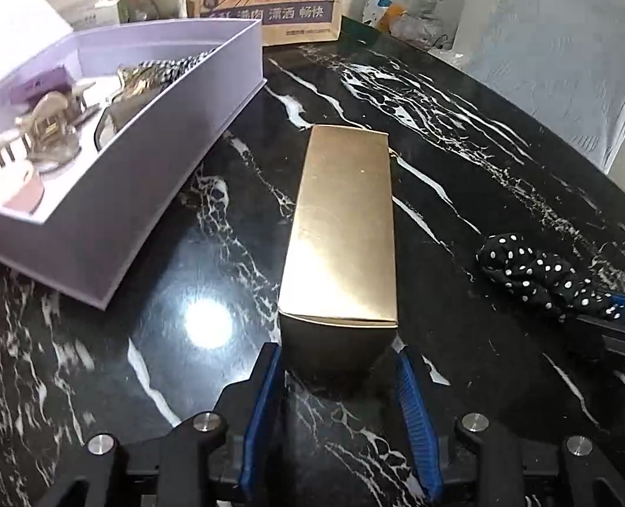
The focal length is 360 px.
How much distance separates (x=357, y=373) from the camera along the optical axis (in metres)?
0.134

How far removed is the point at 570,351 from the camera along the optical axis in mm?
141

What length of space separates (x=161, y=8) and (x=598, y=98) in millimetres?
833

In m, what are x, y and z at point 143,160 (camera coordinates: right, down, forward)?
(-0.083, -0.046, 0.159)

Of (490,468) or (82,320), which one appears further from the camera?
(82,320)

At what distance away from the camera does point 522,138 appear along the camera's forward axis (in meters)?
0.253

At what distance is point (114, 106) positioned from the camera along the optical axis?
0.190 metres

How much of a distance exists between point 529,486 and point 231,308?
0.132 meters

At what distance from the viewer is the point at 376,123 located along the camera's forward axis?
24.5 centimetres

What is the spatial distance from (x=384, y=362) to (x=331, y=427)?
3.5 cm

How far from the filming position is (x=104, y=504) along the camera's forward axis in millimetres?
49

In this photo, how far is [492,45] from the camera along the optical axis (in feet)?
2.165

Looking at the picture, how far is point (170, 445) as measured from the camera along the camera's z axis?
6.8 centimetres

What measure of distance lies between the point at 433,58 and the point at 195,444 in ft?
1.339

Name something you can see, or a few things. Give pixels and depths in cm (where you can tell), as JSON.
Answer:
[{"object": "long gold box", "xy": [346, 228], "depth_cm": 12.2}, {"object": "black marble table", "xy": [456, 145], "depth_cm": 23.6}, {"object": "pink round case", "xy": [22, 190]}, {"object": "scrunchie", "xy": [543, 274], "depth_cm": 14.6}, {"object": "open lilac box", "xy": [115, 191], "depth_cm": 14.5}]

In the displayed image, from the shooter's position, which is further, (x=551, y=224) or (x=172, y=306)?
(x=551, y=224)

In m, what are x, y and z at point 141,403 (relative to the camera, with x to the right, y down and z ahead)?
(-0.070, 0.060, 0.126)

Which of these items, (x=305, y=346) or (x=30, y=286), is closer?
(x=305, y=346)
